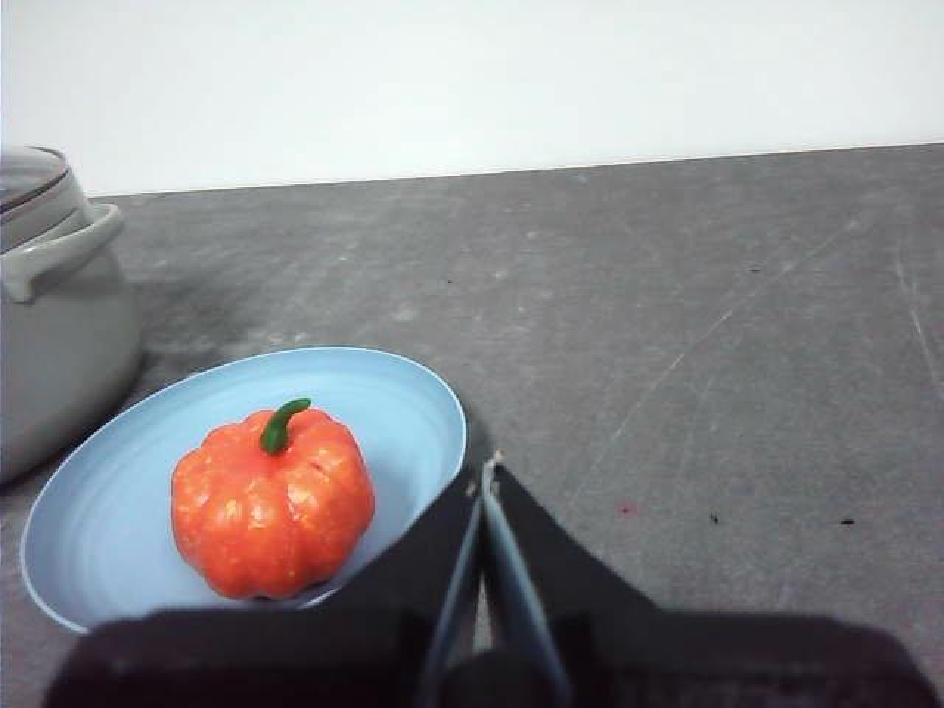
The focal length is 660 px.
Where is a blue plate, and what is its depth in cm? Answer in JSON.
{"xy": [99, 559], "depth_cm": 29.6}
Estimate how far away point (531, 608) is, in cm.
8.1
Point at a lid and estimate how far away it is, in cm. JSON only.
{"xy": [24, 168], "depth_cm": 41.2}
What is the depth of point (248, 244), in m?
0.64
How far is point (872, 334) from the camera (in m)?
0.39
